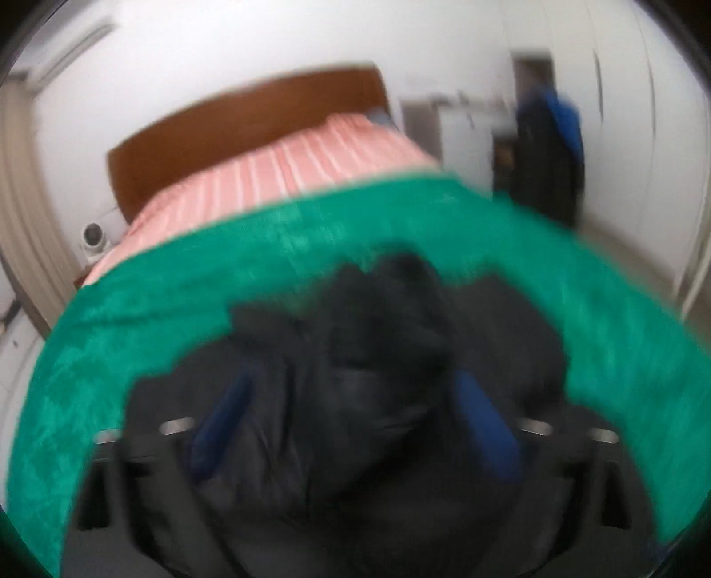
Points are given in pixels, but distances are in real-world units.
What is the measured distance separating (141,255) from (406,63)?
1.739 m

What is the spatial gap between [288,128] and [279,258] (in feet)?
3.880

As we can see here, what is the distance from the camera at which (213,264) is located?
558 mm

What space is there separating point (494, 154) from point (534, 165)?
264mm

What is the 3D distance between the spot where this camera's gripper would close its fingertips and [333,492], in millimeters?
130

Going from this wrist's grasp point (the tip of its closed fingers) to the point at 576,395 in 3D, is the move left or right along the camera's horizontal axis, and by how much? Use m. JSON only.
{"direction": "right", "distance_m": 0.247}

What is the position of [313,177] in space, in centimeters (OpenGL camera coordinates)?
(-16.5, 47.1, -102.2)

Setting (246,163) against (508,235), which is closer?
(508,235)

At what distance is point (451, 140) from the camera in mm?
1266

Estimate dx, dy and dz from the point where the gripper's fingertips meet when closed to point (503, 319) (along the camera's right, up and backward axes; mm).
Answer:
(149, 12, -117)

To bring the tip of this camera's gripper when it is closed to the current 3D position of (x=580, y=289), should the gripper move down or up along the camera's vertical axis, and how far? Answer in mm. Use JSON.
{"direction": "up", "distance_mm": 45}

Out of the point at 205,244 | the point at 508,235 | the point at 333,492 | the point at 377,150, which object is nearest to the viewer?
the point at 333,492

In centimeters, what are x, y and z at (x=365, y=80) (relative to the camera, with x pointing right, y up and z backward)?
(6.0, 125.7, -124.7)

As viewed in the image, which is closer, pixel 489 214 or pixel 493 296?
pixel 493 296

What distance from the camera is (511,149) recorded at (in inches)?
50.90

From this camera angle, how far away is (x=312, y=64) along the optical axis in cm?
116.3

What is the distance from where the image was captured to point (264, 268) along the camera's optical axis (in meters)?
0.506

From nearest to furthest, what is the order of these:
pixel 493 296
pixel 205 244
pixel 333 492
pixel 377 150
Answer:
pixel 333 492, pixel 493 296, pixel 205 244, pixel 377 150

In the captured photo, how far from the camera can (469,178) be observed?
1402 millimetres

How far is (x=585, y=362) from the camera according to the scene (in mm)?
244

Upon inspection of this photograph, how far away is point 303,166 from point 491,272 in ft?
3.343

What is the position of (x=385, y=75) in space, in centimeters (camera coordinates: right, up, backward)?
(18.9, 133.8, -127.2)

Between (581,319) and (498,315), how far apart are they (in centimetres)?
18.0

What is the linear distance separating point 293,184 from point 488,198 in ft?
2.357

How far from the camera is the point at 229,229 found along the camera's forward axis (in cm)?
71.7

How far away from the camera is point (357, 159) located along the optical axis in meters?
1.094
